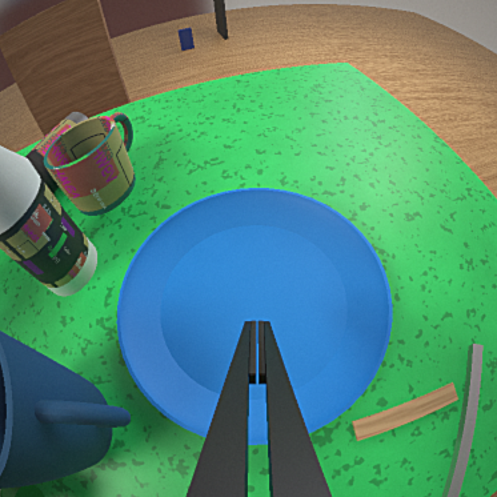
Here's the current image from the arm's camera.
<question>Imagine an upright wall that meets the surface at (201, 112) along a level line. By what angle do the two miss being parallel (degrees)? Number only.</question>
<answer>90</answer>
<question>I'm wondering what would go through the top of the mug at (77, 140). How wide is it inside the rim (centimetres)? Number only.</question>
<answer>6.5</answer>
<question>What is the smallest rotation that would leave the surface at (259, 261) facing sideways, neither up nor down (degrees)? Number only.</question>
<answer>90</answer>
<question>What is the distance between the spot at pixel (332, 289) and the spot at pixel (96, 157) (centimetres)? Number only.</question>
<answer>20.0</answer>
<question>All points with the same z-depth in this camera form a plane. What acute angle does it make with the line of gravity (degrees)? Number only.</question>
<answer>57</answer>
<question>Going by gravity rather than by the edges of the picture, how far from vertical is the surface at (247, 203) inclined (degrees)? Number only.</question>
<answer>59</answer>
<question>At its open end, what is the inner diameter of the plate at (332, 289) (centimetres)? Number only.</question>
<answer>16.8</answer>
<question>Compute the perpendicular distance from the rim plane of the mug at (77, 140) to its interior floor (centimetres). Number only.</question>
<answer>6.1</answer>
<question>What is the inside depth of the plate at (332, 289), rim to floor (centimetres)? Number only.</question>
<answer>1.4</answer>
